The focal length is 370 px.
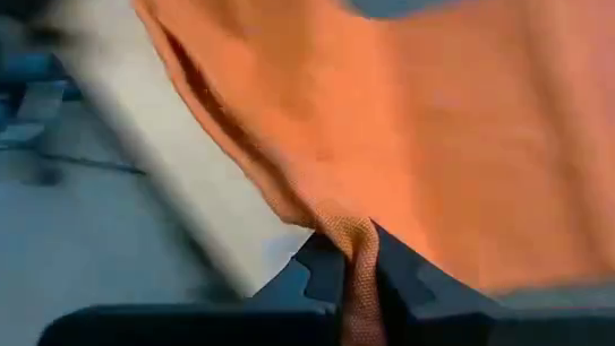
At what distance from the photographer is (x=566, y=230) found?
0.246m

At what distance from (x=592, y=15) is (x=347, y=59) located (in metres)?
0.186

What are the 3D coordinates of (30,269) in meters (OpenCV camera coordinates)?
(-0.257, 0.090, 0.345)

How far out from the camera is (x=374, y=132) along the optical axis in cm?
24.2

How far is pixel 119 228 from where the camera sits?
1.068 feet

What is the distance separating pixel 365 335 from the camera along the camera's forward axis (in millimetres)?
73

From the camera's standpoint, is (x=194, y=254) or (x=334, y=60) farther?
(x=194, y=254)

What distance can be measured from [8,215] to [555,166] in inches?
18.67

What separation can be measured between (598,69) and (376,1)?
0.171 meters

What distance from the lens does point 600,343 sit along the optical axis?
0.035m

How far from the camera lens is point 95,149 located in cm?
34.1

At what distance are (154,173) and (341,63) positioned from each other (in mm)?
191

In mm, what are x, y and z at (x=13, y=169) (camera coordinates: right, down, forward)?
(-285, -4, 360)

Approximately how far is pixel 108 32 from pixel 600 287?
450mm

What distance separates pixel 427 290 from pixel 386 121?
7.79 inches

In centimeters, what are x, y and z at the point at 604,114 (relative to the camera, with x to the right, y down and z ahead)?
(20.7, -4.1, 24.9)

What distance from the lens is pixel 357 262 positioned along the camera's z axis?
0.078m

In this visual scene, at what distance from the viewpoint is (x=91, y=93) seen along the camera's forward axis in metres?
0.345

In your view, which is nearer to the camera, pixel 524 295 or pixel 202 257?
pixel 524 295

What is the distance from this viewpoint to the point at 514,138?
260mm

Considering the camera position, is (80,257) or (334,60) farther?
(80,257)
